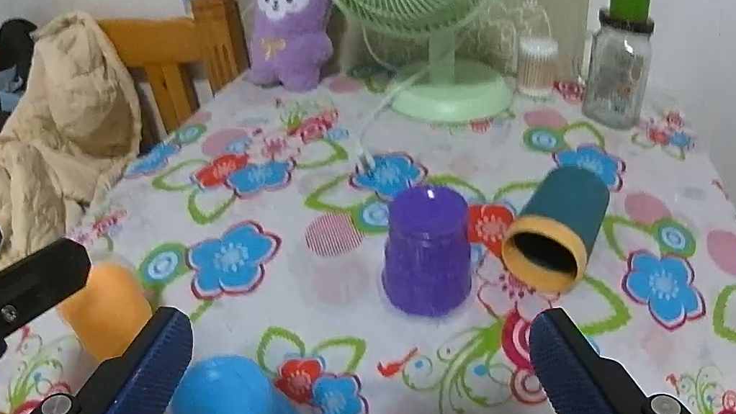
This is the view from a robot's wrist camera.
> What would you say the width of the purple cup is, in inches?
2.2 in.
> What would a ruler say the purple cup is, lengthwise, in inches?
3.6 in.
